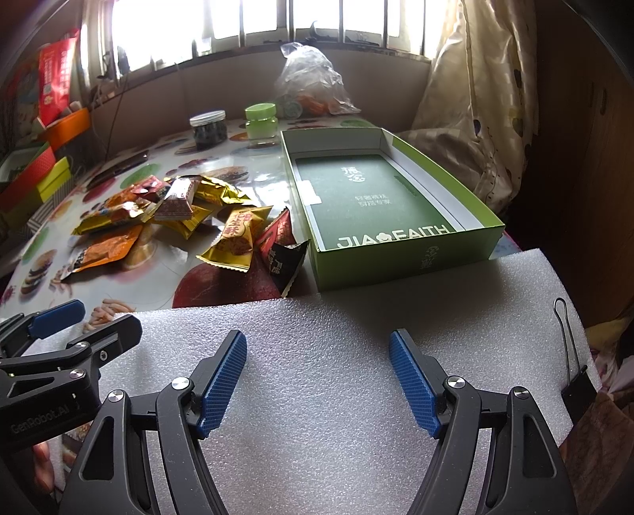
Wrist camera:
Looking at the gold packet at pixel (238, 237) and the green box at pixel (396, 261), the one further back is the gold packet.
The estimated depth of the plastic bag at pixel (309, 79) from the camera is 16.7 inches.
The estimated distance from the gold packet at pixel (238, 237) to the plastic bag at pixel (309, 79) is 19.0 inches.
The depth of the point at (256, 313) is 5.3 inches.
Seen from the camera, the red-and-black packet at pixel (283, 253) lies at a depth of 5.7 inches.
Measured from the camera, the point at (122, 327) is 3.9 inches away.
